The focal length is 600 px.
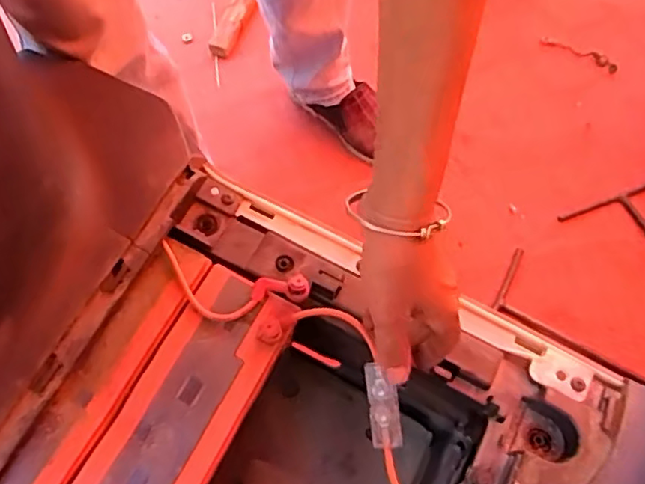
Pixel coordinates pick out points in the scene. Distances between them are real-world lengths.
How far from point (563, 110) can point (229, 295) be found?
0.785m

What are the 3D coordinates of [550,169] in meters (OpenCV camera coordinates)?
(0.345, -0.109, 0.961)

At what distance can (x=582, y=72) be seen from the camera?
1.070 m

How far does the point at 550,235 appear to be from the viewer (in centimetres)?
88.2

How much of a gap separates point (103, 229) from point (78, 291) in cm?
4.8

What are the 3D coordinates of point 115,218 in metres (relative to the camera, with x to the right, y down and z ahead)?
(-0.148, -0.017, 0.418)

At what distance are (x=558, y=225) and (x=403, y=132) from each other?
656mm

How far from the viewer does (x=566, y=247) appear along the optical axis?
0.874 m

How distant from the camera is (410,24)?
29.0 cm

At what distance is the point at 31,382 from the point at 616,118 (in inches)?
36.79

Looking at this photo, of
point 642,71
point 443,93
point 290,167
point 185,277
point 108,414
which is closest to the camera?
point 443,93

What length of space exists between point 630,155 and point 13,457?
3.013 feet

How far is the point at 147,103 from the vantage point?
0.471m

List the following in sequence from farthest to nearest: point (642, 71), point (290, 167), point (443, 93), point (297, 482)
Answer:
point (642, 71) > point (290, 167) > point (297, 482) > point (443, 93)

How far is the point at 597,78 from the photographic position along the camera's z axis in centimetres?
104.1

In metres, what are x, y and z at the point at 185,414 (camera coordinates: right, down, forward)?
(-0.093, 0.117, 0.392)

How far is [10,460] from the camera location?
359 millimetres

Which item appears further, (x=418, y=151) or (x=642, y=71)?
(x=642, y=71)

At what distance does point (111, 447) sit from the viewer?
1.248 feet

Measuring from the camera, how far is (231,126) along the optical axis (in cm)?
97.5

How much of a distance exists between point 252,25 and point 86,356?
2.552ft

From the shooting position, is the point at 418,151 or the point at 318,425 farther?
the point at 318,425
